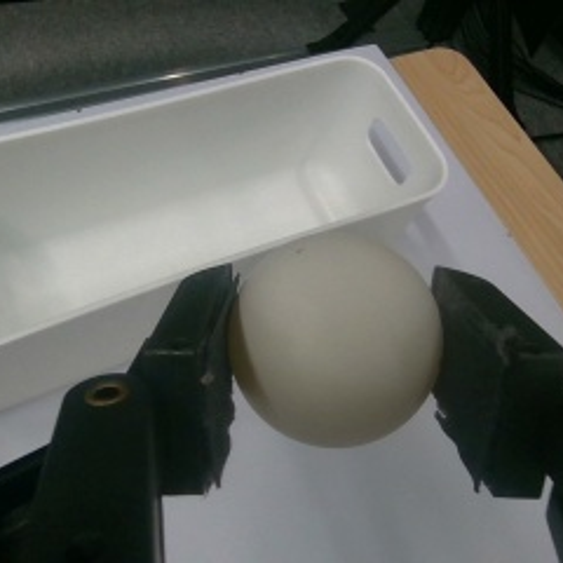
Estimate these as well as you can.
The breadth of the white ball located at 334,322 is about 4 cm.
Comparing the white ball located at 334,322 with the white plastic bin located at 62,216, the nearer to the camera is the white ball.
